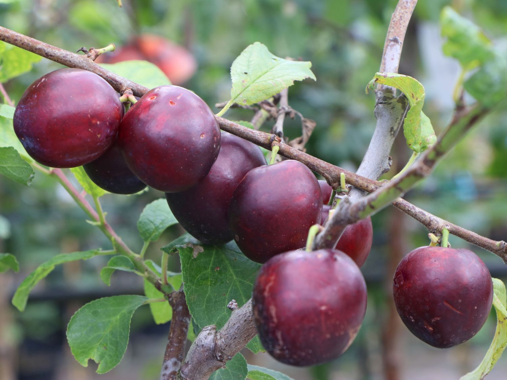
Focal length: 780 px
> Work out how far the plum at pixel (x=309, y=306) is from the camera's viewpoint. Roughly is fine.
About 27 cm
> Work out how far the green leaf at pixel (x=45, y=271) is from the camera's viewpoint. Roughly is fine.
About 42 cm
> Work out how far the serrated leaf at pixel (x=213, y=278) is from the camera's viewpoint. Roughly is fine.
About 35 cm
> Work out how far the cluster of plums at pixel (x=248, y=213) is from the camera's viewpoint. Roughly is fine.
About 31 cm
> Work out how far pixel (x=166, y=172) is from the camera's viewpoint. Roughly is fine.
About 31 cm
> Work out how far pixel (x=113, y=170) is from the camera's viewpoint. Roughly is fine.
About 34 cm
